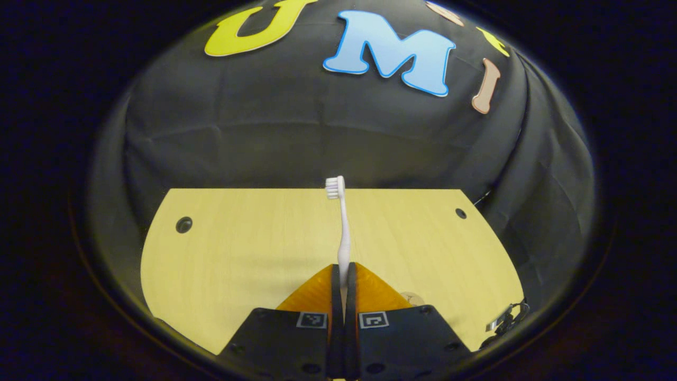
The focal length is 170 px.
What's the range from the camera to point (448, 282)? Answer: Roughly 31 cm
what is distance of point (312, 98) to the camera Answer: Roughly 40 cm
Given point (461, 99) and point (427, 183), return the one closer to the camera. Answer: Point (461, 99)
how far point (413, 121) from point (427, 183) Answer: Roughly 34 cm
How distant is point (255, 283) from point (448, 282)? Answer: Roughly 45 cm
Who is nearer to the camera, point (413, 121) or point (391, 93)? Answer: Point (391, 93)
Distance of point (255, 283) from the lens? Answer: Roughly 26 cm
